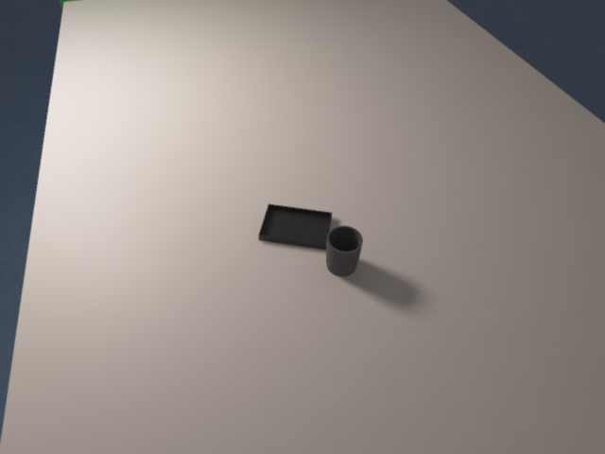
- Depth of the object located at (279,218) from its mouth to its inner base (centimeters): 0.9
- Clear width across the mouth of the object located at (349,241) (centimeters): 4.3
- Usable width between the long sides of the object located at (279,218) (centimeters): 6.2
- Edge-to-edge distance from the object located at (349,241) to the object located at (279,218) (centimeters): 1.1
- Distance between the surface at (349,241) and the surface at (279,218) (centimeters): 12.3
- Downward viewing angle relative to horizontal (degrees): 48
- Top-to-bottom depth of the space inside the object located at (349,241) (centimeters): 5.2
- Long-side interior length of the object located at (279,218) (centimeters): 9.6
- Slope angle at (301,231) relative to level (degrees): 0
